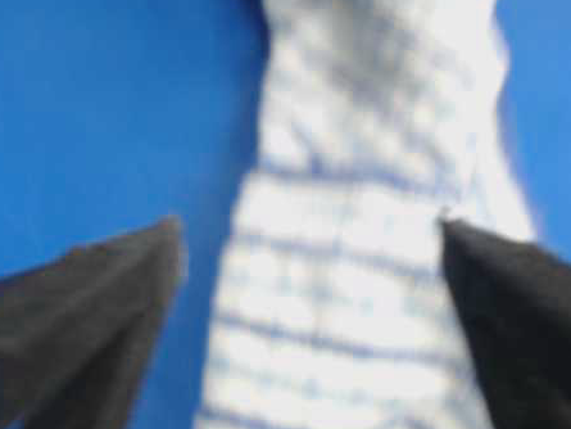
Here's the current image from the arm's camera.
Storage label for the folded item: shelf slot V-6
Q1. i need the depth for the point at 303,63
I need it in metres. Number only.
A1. 0.286

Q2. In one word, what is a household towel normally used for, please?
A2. Drying

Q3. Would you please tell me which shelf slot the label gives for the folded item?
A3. The label gives shelf slot V-6.

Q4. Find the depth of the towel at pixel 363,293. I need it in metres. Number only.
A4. 0.237

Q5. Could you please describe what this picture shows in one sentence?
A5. A blurry close-up shows a pale cloth with bluish stripes lying on a blue surface, with dark gripper fingers at the left and right edges.

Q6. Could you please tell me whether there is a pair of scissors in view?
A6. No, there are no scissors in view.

